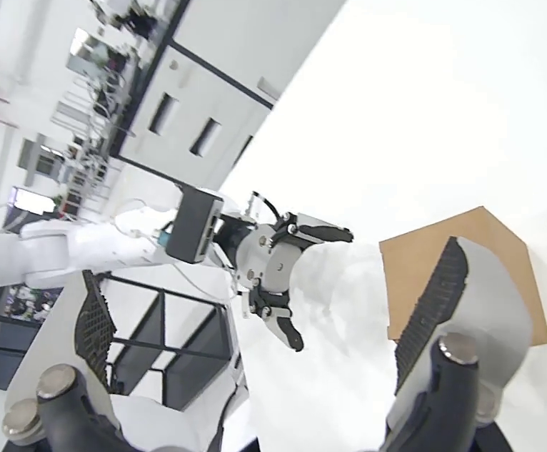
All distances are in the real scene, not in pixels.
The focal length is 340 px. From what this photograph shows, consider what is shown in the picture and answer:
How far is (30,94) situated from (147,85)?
5679 mm

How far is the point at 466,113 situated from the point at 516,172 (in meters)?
0.097

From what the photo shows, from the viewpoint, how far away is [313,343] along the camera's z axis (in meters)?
0.422

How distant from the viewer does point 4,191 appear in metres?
5.554

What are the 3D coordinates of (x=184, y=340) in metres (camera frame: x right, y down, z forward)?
(-0.607, 0.764, 2.260)

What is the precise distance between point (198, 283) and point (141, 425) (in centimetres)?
201.6

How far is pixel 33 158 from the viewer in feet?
18.104

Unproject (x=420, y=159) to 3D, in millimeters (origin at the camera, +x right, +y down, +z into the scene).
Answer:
(165, -75, 389)

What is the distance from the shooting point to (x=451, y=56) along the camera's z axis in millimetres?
402

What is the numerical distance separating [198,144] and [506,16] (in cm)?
82.5

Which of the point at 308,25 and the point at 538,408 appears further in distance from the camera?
the point at 308,25

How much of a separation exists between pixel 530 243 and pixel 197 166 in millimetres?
953

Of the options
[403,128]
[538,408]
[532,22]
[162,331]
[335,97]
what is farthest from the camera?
[162,331]

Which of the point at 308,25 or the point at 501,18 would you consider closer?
the point at 501,18

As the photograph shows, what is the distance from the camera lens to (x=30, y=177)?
5.625 m

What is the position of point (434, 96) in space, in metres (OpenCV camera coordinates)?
(0.187, -0.153, 0.403)

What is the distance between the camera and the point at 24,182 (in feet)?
18.461

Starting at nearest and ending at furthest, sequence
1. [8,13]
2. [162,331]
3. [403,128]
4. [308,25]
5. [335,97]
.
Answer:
[403,128], [335,97], [308,25], [162,331], [8,13]

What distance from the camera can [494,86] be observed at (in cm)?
34.2

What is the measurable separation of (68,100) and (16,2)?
138.3 centimetres

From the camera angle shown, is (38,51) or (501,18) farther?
(38,51)

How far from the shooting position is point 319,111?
58.8 centimetres

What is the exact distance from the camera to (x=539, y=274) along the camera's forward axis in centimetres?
25.3
